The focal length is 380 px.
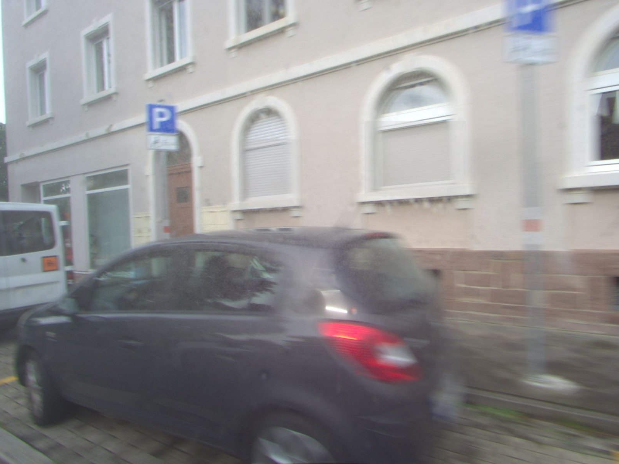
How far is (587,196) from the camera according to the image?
4.35m

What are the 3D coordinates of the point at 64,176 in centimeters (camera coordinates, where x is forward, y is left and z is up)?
(1136, 717, 157)

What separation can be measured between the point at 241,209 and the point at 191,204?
1.83 metres

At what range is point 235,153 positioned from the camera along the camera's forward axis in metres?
7.42

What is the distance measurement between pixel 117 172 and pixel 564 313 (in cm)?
1012

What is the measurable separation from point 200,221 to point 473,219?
5.40m

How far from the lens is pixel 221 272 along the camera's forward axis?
256cm

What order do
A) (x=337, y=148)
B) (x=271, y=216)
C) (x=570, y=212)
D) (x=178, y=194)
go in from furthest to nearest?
(x=178, y=194) > (x=271, y=216) > (x=337, y=148) > (x=570, y=212)

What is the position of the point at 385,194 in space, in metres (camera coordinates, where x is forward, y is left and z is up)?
(5.65, -1.13, 0.54)

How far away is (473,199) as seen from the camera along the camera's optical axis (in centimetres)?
505

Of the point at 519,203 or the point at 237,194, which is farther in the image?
the point at 237,194

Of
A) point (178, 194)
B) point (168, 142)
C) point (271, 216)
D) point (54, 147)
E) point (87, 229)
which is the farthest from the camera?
point (54, 147)

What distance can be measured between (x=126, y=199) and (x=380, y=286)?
31.1 ft

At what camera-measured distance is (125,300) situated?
3.15 meters

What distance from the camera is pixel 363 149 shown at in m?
5.87

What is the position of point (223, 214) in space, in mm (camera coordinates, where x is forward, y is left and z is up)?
(7701, 1737, 330)

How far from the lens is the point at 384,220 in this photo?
5788 mm

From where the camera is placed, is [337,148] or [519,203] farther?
[337,148]

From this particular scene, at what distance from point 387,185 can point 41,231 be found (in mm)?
5795

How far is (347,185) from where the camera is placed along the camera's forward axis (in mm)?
6095

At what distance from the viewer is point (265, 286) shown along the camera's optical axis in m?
2.87

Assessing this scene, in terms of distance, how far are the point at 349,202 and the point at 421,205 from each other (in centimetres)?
117
